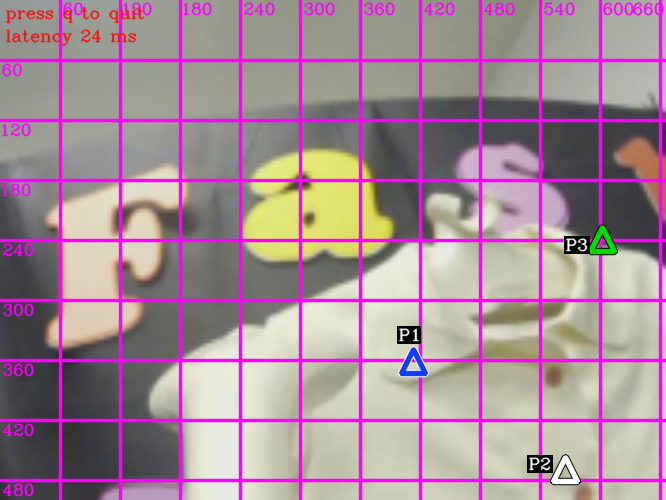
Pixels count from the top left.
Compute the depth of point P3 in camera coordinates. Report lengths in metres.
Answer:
Approximately 0.819 metres.
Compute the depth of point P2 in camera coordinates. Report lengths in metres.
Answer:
Looks like 0.285 metres.
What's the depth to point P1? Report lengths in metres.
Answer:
About 0.333 metres.
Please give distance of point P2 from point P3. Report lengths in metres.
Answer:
Roughly 0.653 metres in a straight line.
